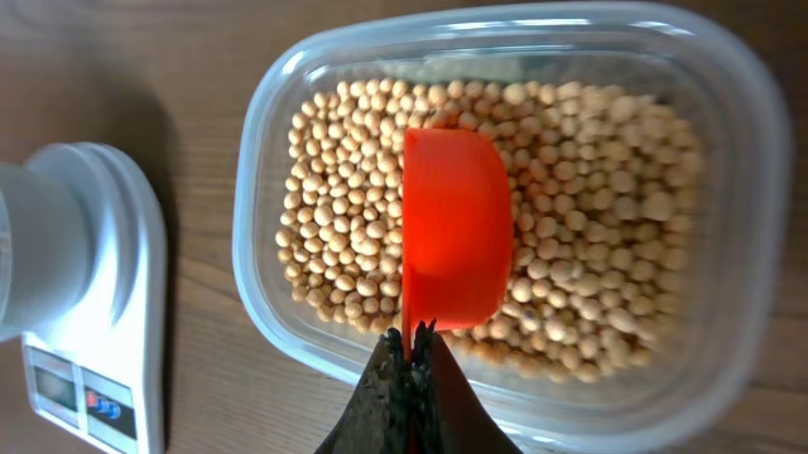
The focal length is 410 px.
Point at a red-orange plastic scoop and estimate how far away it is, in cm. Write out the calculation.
Pixel: (458, 225)
Edges: (456, 328), (458, 131)
Size in pixels = sqrt((458 - 456)^2 + (328 - 131)^2) = 197 px
Physical size: about 5.6 cm
Distance from the camera = focal length * physical size / size in pixels = 410 * 5.6 / 197 = 11.7 cm
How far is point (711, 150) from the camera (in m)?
0.11
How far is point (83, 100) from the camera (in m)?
0.33
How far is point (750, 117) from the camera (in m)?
0.09
